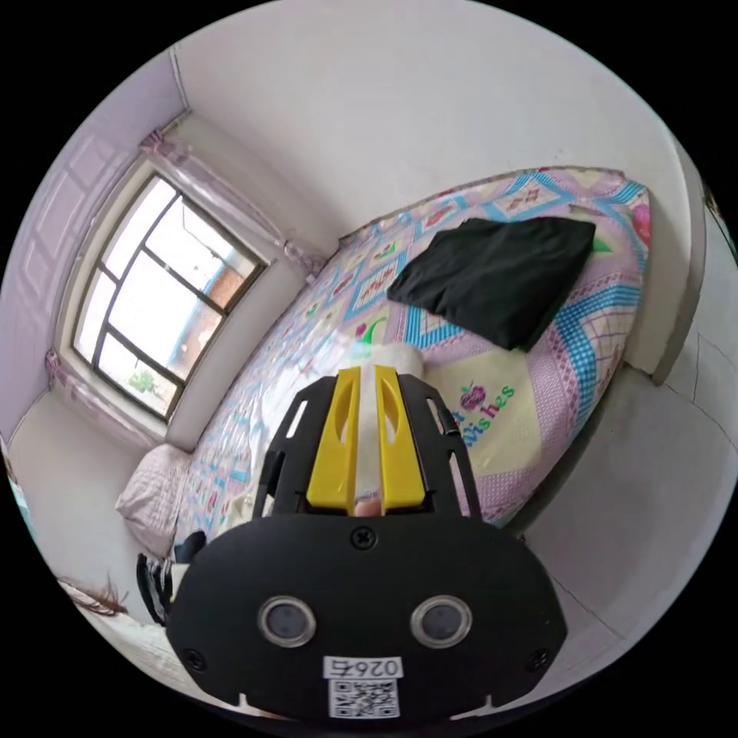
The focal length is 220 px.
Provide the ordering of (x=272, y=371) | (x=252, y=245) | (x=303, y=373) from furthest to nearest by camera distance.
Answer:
(x=252, y=245) → (x=272, y=371) → (x=303, y=373)

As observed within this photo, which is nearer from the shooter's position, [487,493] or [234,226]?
[487,493]

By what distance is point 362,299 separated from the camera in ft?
2.952

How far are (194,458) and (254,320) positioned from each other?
1.605 metres

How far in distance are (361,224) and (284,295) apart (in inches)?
41.67

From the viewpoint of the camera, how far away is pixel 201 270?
178.9 cm

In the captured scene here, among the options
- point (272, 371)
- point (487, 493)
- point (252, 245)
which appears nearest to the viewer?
point (487, 493)

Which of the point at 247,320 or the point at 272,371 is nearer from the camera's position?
the point at 272,371

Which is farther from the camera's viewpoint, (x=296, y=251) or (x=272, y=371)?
(x=296, y=251)

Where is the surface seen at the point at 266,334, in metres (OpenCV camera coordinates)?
(-1.088, -0.430, 2.107)

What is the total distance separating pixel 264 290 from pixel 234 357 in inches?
30.20

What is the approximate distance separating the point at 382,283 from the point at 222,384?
2106mm

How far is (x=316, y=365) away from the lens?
0.857 meters

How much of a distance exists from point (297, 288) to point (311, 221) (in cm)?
73.3

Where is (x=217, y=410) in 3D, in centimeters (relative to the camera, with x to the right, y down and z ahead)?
(-163.1, 36.8, 198.1)

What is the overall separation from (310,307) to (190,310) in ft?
5.414

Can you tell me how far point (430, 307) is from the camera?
53.2 cm

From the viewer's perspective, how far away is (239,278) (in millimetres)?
2032

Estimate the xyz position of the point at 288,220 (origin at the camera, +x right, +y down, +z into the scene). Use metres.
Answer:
(-0.807, -1.541, 1.741)

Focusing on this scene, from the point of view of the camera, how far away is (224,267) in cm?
191.8

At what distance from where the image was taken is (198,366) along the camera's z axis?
73.43 inches

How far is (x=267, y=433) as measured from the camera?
84.8 cm

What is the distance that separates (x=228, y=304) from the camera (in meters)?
2.023
